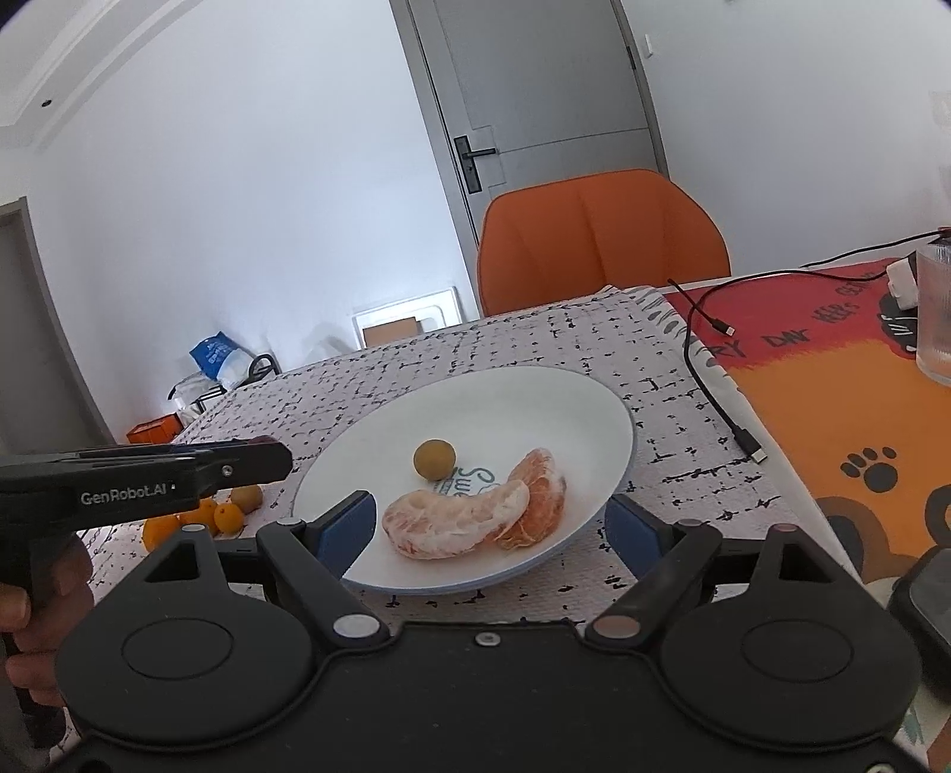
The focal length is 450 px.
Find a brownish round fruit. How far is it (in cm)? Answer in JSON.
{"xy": [434, 460], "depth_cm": 28.0}
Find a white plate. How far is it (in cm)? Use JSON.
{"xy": [497, 414], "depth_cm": 32.0}
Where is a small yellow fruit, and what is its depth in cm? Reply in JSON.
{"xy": [229, 516], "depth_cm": 28.8}
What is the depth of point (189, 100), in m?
1.362
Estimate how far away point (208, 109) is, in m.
1.397
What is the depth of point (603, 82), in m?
1.369
